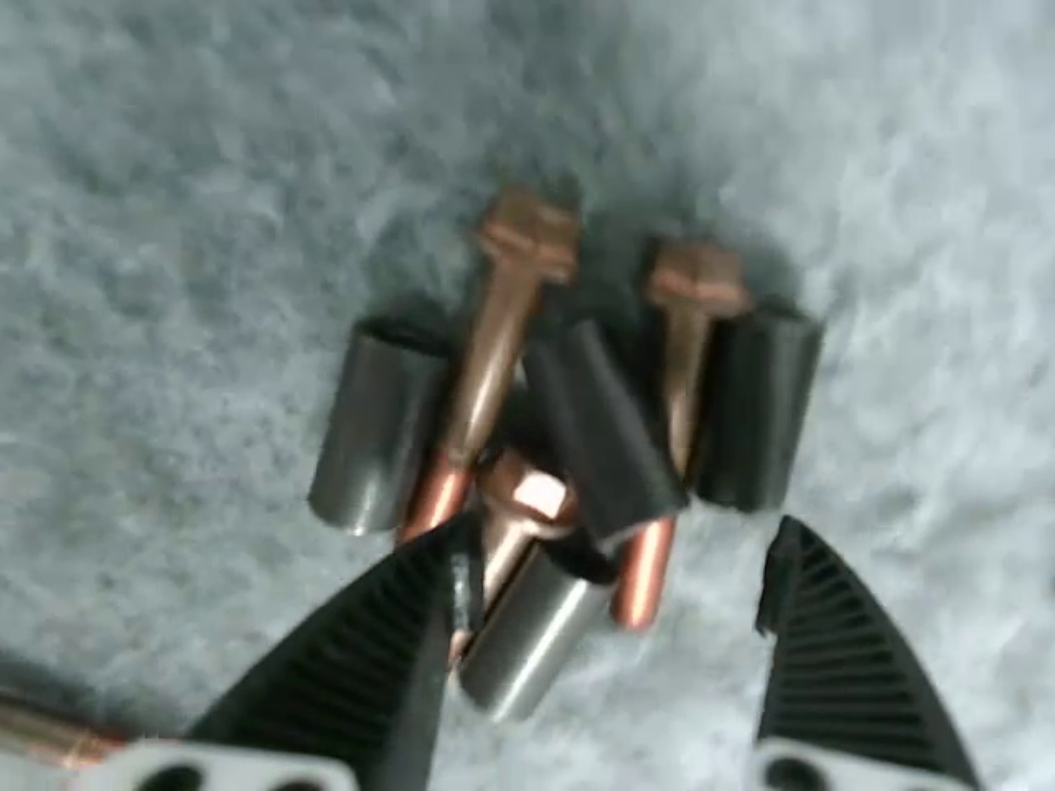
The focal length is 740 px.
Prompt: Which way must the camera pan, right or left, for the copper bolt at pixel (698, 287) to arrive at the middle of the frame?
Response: right

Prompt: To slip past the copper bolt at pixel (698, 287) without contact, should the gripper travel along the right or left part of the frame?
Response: left

